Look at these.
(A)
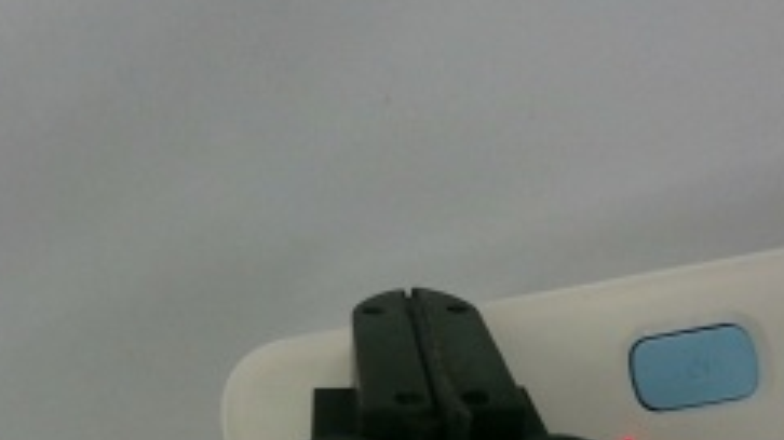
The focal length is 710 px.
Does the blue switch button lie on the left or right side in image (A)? right
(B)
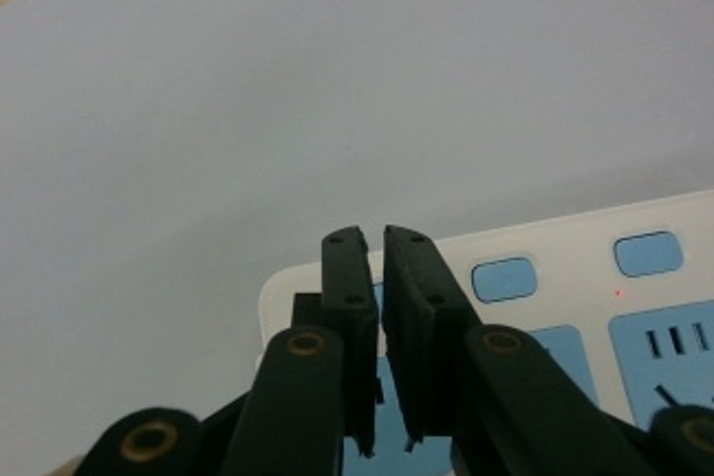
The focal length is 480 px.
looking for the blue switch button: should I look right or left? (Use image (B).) right
